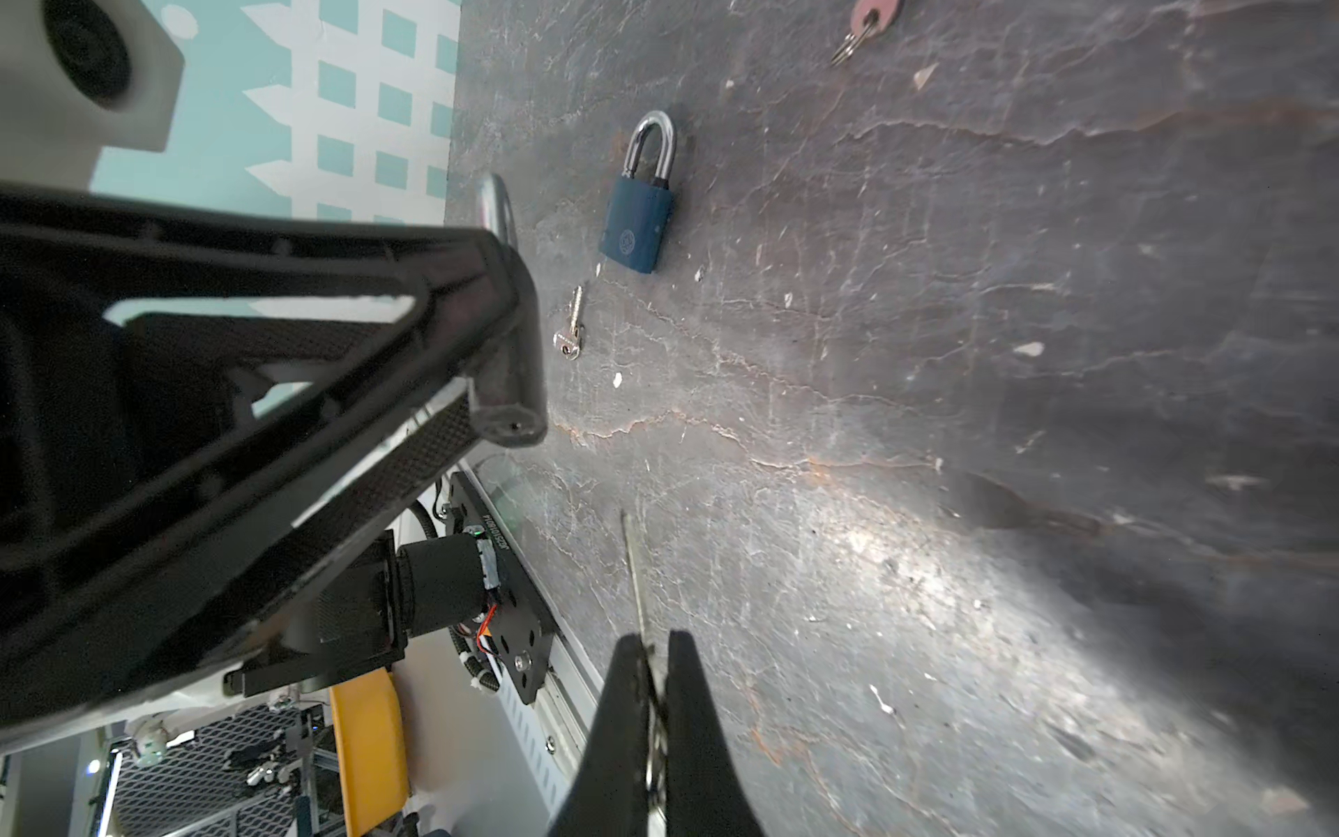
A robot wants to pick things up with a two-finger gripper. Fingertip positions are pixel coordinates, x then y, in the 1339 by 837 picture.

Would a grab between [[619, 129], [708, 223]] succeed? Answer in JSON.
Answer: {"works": true}

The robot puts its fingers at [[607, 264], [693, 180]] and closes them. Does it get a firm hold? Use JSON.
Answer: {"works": true}

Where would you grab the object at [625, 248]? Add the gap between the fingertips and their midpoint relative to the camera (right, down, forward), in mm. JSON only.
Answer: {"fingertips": [[605, 184], [706, 218]], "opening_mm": 82, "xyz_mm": [-4, -88, 218]}

